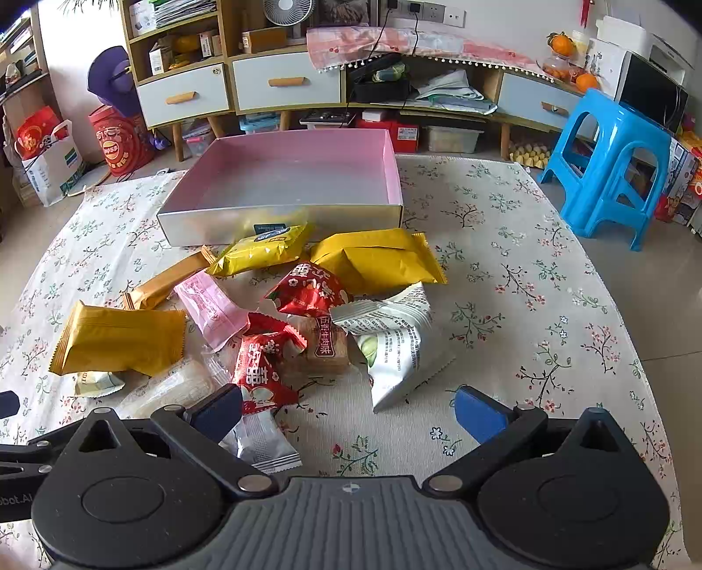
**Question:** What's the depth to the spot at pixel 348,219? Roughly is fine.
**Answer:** Approx. 292 mm

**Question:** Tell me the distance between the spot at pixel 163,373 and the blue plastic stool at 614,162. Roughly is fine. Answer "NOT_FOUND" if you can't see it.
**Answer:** Approx. 1122 mm

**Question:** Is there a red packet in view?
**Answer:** Yes

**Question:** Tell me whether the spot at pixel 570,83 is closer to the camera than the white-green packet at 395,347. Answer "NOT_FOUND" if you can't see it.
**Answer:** No

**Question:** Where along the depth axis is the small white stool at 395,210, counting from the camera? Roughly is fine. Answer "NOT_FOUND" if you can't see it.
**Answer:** NOT_FOUND

